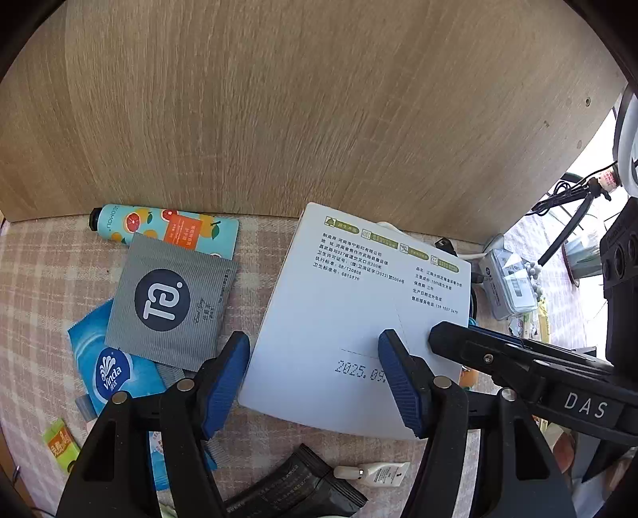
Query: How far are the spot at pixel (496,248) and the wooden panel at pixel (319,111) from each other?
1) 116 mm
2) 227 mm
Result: 2)
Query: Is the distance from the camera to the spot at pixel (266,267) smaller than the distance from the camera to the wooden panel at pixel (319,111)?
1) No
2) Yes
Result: 1)
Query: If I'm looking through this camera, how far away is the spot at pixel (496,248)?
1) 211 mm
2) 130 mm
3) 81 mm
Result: 1)
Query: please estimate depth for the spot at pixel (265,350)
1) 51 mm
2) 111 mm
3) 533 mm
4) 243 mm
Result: 2)
